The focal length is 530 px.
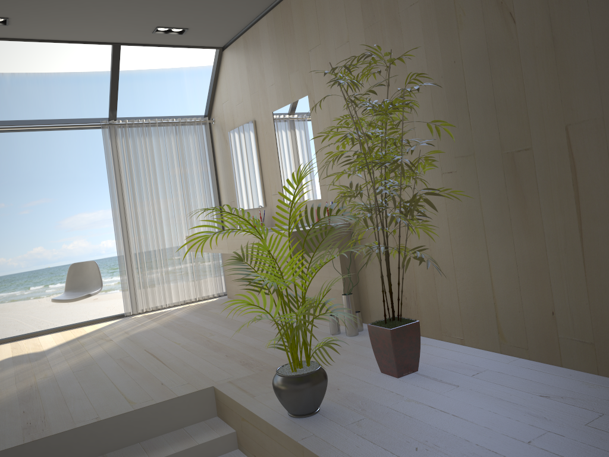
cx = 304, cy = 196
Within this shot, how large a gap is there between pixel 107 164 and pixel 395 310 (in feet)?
11.5

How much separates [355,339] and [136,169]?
3290 mm

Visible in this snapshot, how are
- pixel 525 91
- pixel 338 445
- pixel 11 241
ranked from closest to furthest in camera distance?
pixel 338 445, pixel 525 91, pixel 11 241

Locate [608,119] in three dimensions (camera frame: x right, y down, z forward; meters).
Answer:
(1.32, -0.34, 2.28)

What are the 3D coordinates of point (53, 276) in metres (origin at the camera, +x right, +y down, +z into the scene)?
(-6.93, 2.19, 14.52)

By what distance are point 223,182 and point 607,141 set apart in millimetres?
4439

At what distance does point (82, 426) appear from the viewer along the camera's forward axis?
104 inches

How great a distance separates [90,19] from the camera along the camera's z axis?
4493 millimetres

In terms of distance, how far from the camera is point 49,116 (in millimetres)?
14748

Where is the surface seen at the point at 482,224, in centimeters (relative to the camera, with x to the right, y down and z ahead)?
(99, 15, 293)

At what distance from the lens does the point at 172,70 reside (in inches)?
626

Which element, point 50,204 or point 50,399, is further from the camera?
point 50,204

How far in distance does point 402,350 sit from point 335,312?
1.75ft

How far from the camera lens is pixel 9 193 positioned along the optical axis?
14173 mm

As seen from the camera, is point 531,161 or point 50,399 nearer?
point 531,161

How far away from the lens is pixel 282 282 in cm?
219

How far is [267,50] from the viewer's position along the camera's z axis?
4871 mm

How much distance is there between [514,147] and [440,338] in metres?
1.31

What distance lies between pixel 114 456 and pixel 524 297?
88.2 inches

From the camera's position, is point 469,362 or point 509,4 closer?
point 509,4

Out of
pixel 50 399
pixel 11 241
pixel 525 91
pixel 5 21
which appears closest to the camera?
pixel 525 91

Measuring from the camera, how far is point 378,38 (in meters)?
3.52

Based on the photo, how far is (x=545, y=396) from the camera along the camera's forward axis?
7.48 feet
